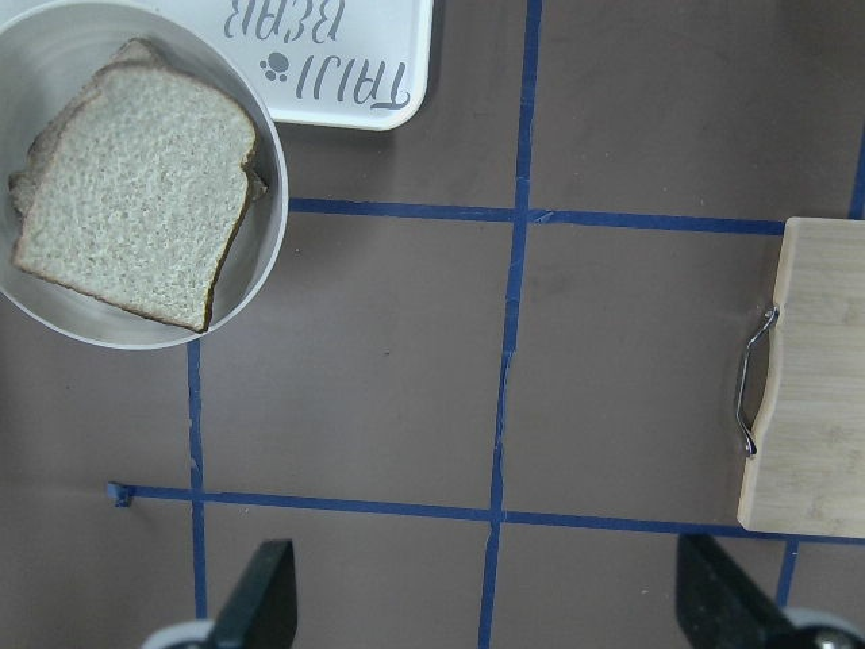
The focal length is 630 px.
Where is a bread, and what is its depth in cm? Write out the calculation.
Pixel: (133, 192)
Edge pixels: (93, 296), (178, 72)
Span in the image = sqrt((178 - 93)^2 + (296 - 72)^2) = 240 px
Real span: about 11.7 cm
Depth = focal length * real span / span in the image = 630 * 11.7 / 240 = 30.7 cm
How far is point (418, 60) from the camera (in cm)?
43.1
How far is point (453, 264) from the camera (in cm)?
46.4
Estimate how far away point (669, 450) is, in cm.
48.5
